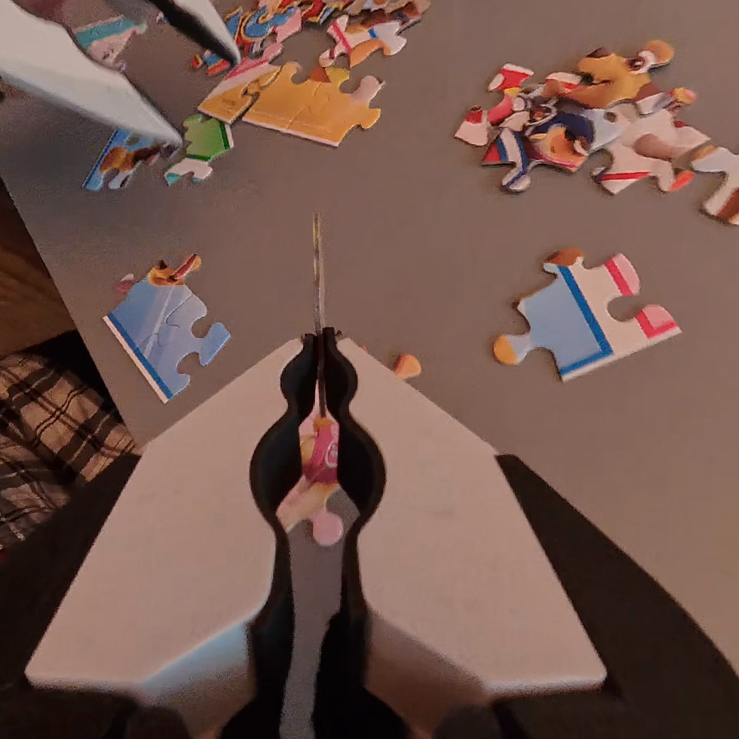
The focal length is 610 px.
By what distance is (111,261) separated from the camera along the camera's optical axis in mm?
291

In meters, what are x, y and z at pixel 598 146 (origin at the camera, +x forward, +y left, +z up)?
(0.225, -0.079, 0.077)

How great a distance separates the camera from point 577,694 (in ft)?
0.208

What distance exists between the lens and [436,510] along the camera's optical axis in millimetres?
85

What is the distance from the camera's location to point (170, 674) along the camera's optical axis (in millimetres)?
61

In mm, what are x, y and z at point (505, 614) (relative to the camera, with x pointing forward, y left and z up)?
(71, -16, -29)

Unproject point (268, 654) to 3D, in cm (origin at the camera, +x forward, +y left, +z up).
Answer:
(7.0, 1.2, -3.4)

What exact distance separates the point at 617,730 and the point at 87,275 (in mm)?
298

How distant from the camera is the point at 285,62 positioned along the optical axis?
0.314 metres

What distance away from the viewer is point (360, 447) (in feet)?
0.331

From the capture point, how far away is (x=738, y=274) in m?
0.190

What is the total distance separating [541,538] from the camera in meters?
0.082

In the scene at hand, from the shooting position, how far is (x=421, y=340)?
21.5 cm
